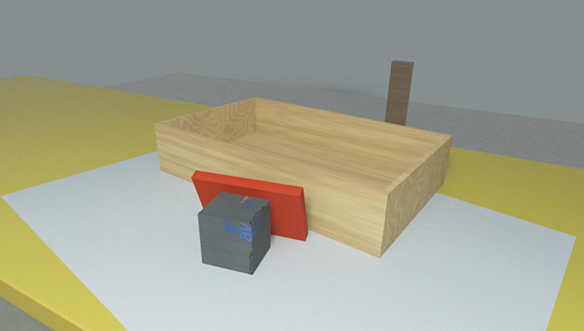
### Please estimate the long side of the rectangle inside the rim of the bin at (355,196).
14.0 in

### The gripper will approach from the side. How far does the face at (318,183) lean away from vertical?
0 degrees

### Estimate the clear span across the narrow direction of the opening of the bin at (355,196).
8.4 in

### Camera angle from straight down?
67 degrees

